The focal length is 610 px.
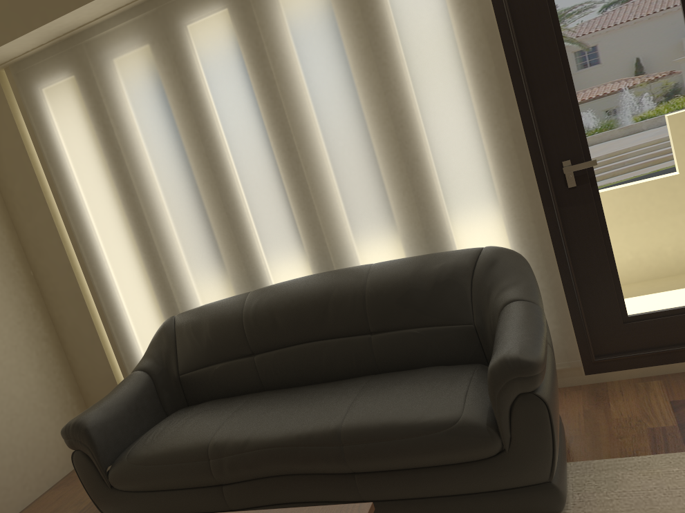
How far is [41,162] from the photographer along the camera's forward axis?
3.91m

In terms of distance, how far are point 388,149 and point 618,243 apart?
1.22m

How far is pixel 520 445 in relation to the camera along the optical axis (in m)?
2.22

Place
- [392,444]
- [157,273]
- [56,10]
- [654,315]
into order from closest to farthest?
1. [392,444]
2. [654,315]
3. [56,10]
4. [157,273]

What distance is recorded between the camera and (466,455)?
7.49ft

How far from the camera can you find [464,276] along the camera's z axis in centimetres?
284

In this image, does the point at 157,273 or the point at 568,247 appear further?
the point at 157,273

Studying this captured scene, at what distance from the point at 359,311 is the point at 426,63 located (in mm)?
1245

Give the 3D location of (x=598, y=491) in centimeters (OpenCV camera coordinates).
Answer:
(97, 89, 231)

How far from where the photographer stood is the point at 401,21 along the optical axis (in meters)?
2.96

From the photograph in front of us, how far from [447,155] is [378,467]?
5.01 feet

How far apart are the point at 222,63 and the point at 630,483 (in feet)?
9.08

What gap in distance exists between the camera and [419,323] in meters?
2.87

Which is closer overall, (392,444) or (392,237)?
(392,444)

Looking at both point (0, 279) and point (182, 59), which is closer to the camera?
point (182, 59)

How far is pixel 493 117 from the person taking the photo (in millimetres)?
2937

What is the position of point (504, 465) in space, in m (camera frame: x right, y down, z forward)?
(0.60, 0.77, 2.26)

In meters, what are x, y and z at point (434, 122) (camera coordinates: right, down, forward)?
(0.46, -0.66, 3.03)

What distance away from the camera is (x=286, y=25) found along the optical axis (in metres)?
3.15

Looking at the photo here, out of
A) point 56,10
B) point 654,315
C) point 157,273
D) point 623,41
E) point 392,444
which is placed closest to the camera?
point 392,444

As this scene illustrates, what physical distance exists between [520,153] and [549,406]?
4.24 feet

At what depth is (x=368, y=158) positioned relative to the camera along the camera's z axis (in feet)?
10.5

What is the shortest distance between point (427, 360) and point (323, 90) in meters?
1.47
